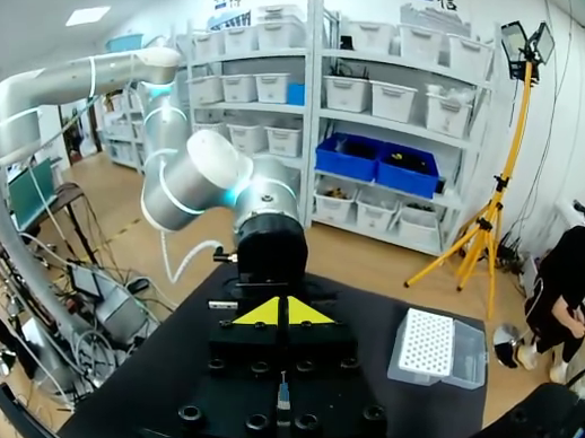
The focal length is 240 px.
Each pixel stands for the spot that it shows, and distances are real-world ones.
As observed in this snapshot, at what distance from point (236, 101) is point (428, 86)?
1.425m

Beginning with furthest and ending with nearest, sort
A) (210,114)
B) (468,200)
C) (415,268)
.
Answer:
(210,114)
(415,268)
(468,200)

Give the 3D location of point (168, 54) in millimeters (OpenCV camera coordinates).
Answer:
(-299, -400, 421)

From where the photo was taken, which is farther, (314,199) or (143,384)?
(314,199)

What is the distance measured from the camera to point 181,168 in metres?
0.297

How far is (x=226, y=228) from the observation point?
193.8 cm

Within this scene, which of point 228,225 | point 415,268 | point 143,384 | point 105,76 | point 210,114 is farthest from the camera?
point 210,114

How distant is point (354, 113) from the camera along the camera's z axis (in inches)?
55.13

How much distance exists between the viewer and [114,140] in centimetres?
301.4

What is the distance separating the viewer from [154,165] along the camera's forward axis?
13.25 inches

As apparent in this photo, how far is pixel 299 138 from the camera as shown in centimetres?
171.7

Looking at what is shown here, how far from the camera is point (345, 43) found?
1.328 m

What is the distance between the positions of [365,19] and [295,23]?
600 mm

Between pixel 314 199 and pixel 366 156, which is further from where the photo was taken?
pixel 314 199

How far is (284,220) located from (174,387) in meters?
0.367

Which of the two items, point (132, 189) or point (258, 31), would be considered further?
point (132, 189)

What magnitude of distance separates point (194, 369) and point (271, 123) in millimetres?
1934

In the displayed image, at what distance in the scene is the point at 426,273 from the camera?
140.7cm

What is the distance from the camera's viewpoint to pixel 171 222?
33.3 cm

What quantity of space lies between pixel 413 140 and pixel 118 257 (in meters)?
2.637

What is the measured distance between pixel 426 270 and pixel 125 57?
1.807 m

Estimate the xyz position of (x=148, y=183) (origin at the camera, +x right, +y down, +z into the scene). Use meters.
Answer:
(-0.228, -0.056, 0.327)

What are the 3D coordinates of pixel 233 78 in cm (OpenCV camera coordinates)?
(-46.1, -110.8, 160.7)
